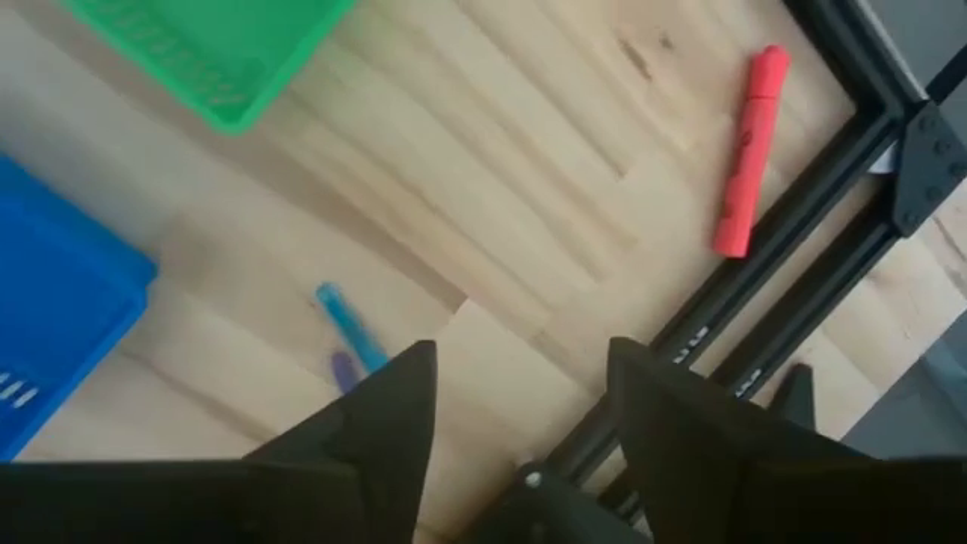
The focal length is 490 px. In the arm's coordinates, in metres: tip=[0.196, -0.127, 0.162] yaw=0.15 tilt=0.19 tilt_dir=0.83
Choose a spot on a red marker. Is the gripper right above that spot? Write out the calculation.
Red marker: pixel (747, 150)
Spot straight below the gripper: (449, 234)
Error right in the image: about 0.179 m
Error up in the image: about 0.048 m
Image right, in the arm's axes = (cos(yaw), sin(yaw)) = (cos(0.15), sin(0.15)) = (0.989, 0.149)
Image up, in the arm's axes = (-sin(yaw), cos(yaw)) = (-0.149, 0.989)
Move = error right * image right + error up * image up = 0.179 * (0.989, 0.149) + 0.048 * (-0.149, 0.989) = (0.170, 0.074) m
Goal = tip + move = (0.196, -0.127) + (0.170, 0.074) = (0.366, -0.053) m
Distance to move = sqrt(0.170^2 + 0.074^2) = 0.185 m
Lined up (within 0.02 m)? 0.185 >= 0.02, so no
